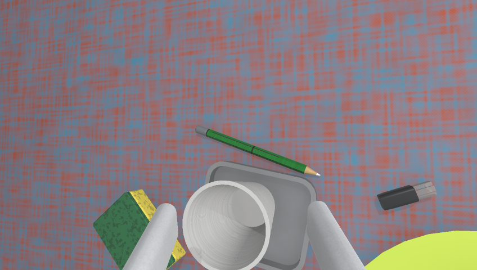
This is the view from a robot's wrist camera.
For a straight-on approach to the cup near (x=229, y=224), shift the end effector 1 cm left and 7 cm down.
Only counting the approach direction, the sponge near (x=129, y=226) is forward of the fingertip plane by 14 cm.
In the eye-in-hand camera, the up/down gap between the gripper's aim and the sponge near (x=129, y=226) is 9 cm down.
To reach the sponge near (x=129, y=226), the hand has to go left.
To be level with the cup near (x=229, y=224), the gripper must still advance 11 cm.
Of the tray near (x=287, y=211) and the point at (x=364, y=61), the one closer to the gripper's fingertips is the tray near (x=287, y=211).
